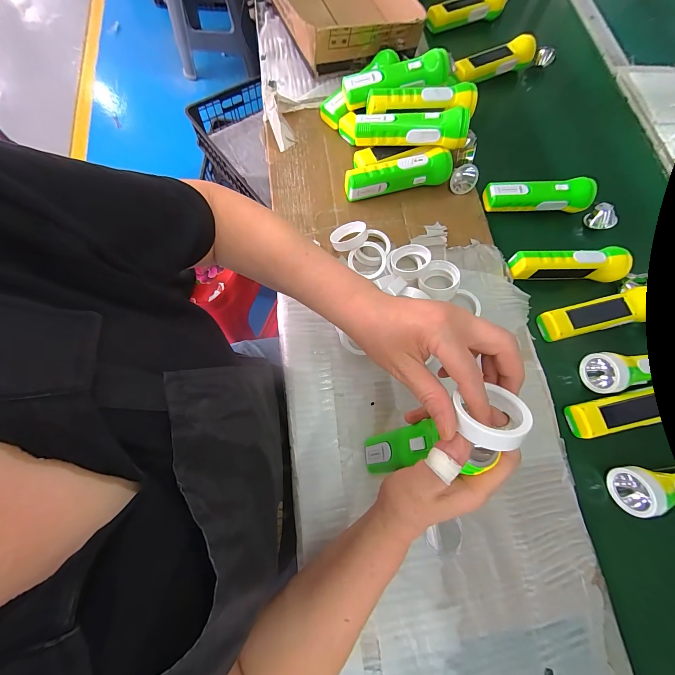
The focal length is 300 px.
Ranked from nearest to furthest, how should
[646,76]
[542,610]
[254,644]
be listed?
[254,644]
[542,610]
[646,76]

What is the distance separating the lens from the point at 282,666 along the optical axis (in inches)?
9.24

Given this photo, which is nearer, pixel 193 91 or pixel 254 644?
pixel 254 644

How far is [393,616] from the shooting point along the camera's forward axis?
313 mm

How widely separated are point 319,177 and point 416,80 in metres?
0.193

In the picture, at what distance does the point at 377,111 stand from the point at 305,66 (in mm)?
190

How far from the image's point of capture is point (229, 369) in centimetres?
24.8

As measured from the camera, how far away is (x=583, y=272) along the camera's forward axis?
41.6 centimetres

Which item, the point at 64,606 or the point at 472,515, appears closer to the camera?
the point at 64,606

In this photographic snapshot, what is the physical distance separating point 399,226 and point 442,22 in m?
0.433

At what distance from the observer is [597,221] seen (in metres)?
0.454

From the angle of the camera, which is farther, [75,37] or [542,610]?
[75,37]

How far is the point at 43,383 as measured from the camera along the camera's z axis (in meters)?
0.133

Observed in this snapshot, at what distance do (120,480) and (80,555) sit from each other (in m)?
0.040

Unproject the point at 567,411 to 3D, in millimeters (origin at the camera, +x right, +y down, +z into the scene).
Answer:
(290, 93, 377)

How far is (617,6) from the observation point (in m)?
0.600

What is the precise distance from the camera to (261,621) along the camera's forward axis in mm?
272

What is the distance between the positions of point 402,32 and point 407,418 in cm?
58.9

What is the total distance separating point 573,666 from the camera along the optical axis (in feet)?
0.984

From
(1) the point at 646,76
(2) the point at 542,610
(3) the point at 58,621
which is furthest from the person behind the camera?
(1) the point at 646,76

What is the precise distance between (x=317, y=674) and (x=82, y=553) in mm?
220

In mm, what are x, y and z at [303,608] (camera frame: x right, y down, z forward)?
(-29, 233, 258)

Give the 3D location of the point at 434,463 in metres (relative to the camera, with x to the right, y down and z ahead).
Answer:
(0.065, 0.086, 0.204)
